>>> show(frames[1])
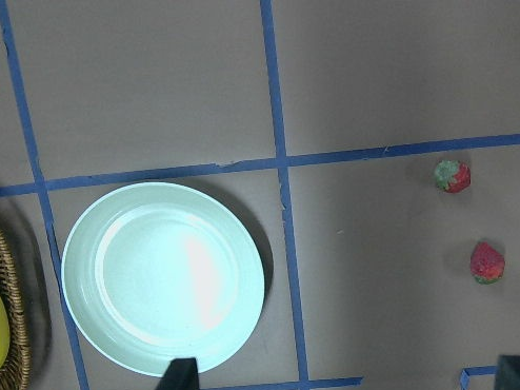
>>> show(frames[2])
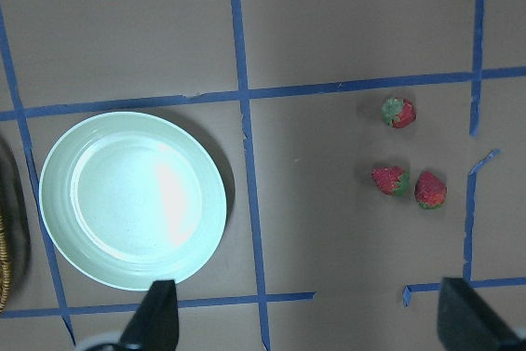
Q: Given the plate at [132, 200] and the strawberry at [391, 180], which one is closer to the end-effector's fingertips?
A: the strawberry
